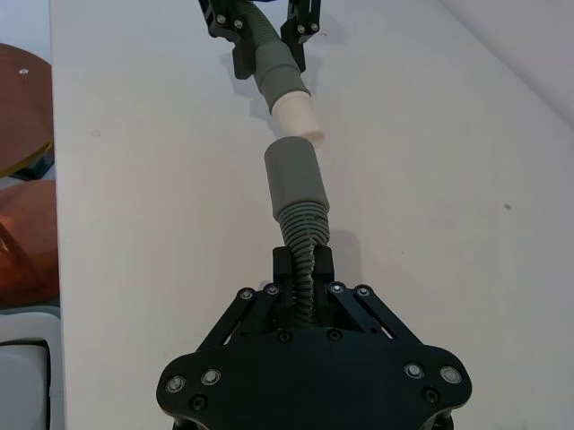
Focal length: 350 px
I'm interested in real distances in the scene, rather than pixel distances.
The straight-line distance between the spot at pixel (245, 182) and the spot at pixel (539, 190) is 27 cm.
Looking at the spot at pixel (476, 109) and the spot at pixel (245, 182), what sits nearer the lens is the spot at pixel (245, 182).
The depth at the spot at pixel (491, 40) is 45 cm.
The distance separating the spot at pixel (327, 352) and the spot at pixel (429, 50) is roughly 41 cm.
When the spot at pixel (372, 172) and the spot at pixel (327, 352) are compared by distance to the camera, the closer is the spot at pixel (327, 352).
